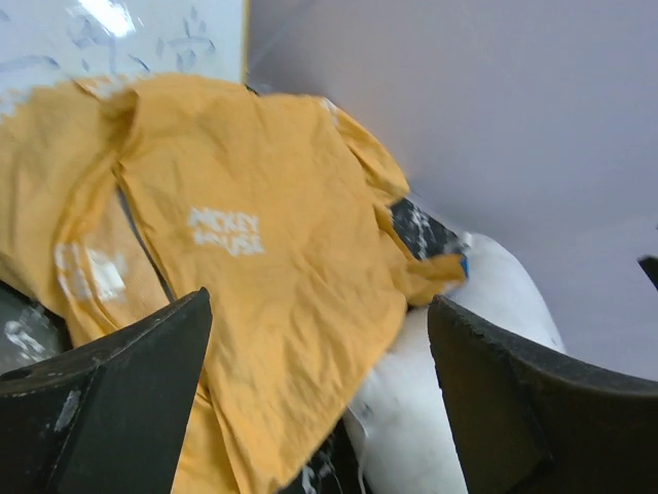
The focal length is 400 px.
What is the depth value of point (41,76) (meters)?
0.328 meters.

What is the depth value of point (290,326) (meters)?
0.444 meters.

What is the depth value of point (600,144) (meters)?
0.715 meters.

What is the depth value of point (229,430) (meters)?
0.353 meters.

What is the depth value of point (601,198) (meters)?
0.838 meters.

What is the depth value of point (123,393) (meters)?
0.086 meters.

